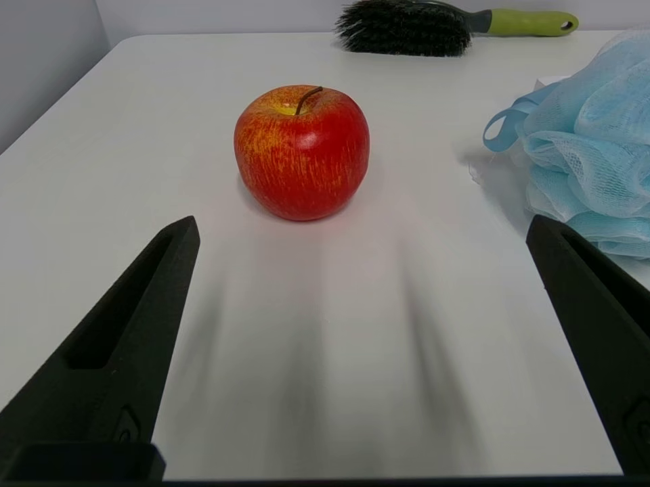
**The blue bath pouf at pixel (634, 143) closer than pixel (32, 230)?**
Yes

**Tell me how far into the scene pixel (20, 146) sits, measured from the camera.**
Along the camera's viewing axis, pixel (20, 146) is 36.4 cm out.

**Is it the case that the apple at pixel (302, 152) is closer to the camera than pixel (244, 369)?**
No

